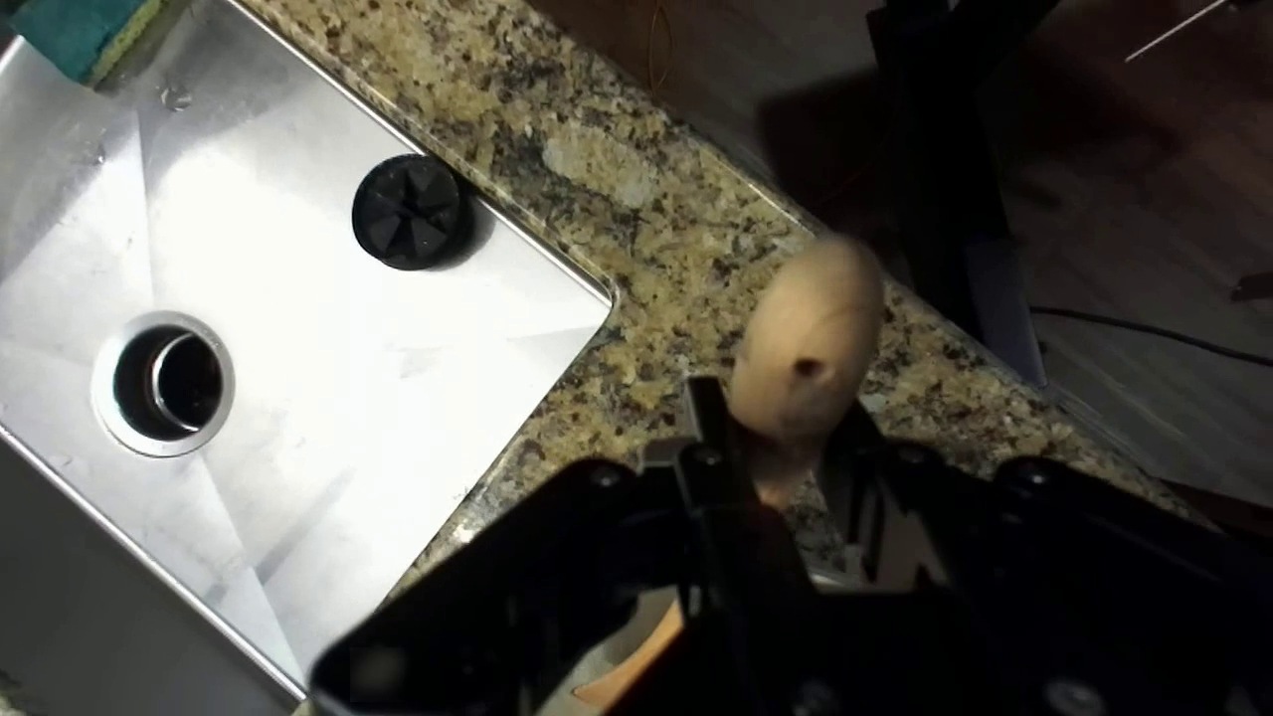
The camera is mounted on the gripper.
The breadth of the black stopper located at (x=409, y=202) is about 3.3 in.
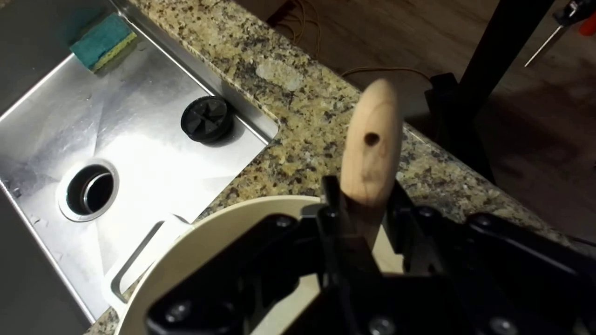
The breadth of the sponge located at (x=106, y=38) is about 2.9 in.
